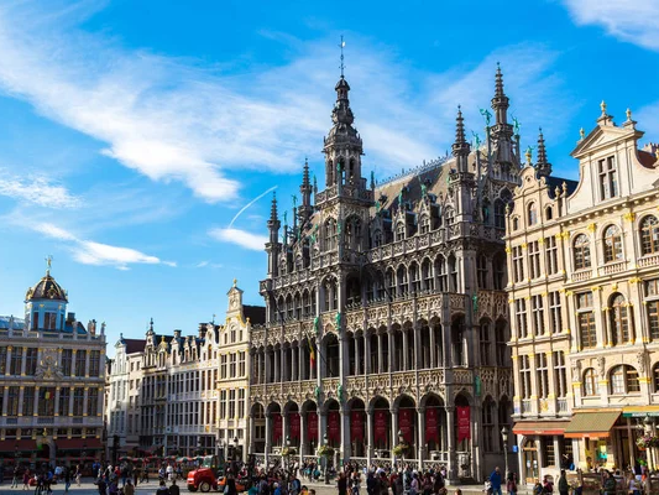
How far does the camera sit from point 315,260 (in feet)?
209

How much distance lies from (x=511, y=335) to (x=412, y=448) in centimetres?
1057

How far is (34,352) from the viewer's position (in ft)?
262

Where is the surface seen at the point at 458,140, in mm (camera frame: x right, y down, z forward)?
(8656, -7199, 53847)

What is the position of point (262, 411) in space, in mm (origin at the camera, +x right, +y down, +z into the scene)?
(-5711, 14015, 68541)

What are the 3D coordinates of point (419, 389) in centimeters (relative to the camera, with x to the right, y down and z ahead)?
(581, 911, 5149)

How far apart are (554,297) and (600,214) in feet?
18.2

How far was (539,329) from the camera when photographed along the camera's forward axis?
149 feet

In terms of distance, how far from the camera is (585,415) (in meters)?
41.1

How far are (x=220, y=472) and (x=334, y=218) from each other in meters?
21.0

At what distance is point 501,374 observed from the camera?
5096cm

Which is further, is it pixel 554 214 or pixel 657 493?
pixel 554 214

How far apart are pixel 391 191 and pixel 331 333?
13.4 m

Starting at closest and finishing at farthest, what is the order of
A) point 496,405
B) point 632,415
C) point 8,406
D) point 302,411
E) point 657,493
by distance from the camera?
1. point 657,493
2. point 632,415
3. point 496,405
4. point 302,411
5. point 8,406

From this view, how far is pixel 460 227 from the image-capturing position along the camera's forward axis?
51.7 metres

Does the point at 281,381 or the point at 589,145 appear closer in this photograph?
the point at 589,145

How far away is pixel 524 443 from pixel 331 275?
2121 cm

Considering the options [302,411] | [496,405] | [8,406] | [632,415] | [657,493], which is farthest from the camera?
[8,406]

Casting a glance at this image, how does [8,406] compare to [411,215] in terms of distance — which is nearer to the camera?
[411,215]

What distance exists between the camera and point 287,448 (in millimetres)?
61336

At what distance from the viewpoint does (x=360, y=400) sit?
2277 inches

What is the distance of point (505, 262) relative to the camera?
53513 mm

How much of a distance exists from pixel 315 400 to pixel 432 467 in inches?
519
